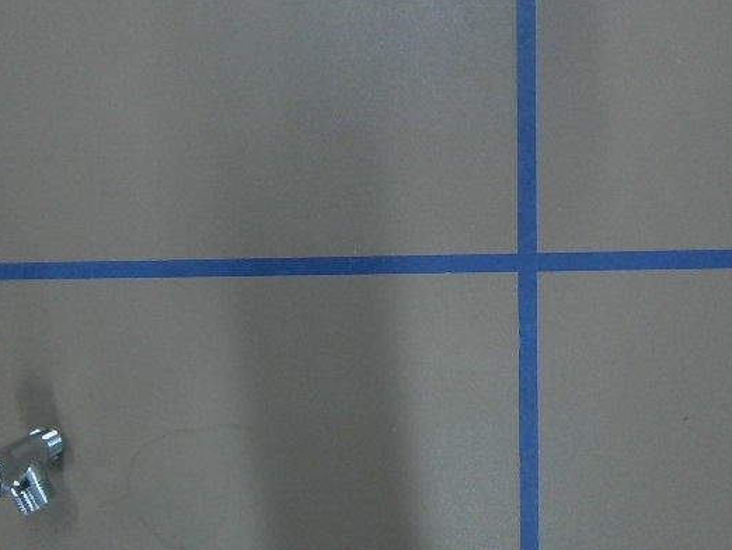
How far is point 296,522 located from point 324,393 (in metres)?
0.076

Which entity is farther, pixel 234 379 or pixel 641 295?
pixel 234 379

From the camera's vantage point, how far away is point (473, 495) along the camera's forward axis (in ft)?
1.174

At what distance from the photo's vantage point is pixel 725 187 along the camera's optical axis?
13.13 inches

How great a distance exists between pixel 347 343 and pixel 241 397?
68 millimetres

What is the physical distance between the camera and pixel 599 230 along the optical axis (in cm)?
34.2

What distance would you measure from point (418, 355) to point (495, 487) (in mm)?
84

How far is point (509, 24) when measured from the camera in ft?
1.120

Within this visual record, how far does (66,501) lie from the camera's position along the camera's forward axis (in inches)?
15.20

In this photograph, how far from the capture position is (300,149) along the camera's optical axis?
0.358m

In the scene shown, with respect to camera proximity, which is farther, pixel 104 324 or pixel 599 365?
pixel 104 324

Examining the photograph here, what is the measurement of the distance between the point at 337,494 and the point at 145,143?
226 millimetres

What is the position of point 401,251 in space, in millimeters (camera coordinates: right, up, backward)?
(20, 13, -355)

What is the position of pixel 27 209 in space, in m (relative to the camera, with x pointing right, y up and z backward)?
(-0.197, 0.038, -0.379)

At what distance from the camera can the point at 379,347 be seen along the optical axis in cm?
35.9

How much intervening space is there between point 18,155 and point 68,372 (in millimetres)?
130

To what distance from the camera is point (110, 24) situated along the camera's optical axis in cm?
36.7

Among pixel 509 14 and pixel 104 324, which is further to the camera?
pixel 104 324

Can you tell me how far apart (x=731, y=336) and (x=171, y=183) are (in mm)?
315

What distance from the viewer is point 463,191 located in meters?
0.349

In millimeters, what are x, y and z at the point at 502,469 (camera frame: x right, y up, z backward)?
(75, -106, -355)
